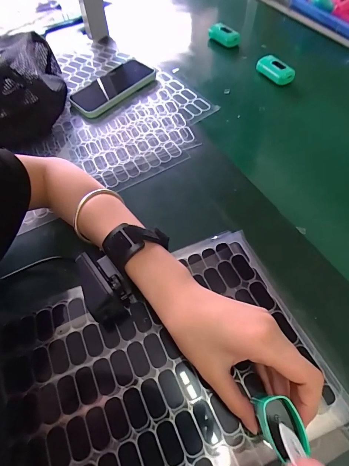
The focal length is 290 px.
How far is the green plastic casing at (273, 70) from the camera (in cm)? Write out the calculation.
Edges: (259, 59), (291, 81)
Actual size parallel to the image plane ≈ 7.2 cm
Size in the image = √((291 - 259)² + (81 - 59)²) = 39 px
Distance = focal length × actual size / size in the image = 290 × 7.2 / 39 = 53.5 cm
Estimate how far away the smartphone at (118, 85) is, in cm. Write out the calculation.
Edges: (77, 110), (148, 66)
Actual size parallel to the image plane ≈ 14.5 cm
Size in the image = √((148 - 77)² + (110 - 66)²) = 84 px
Distance = focal length × actual size / size in the image = 290 × 14.5 / 84 = 50.1 cm
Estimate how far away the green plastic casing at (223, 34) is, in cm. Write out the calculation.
Edges: (208, 28), (239, 43)
Actual size parallel to the image plane ≈ 7.1 cm
Size in the image = √((239 - 208)² + (43 - 28)²) = 34 px
Distance = focal length × actual size / size in the image = 290 × 7.1 / 34 = 60.6 cm
